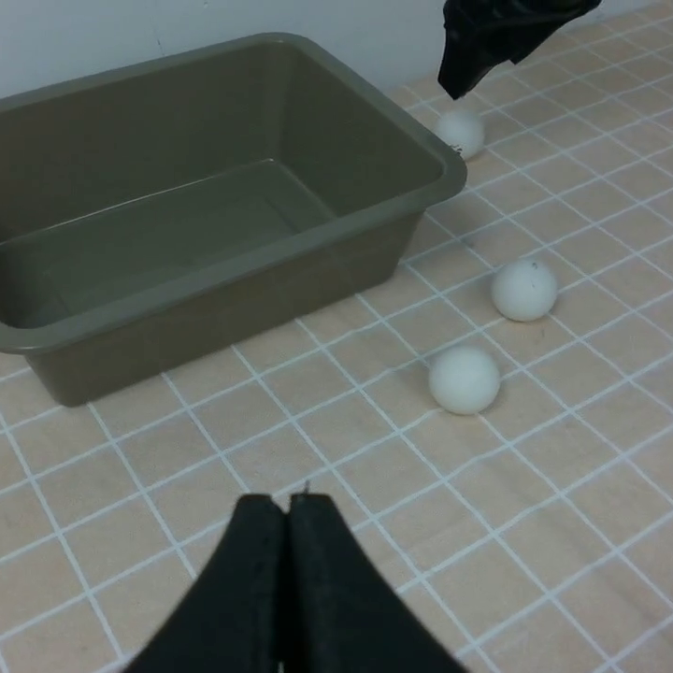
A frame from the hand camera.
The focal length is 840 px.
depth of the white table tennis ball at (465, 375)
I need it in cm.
48.1 centimetres.
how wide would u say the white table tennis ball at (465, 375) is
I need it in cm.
3.9 centimetres.
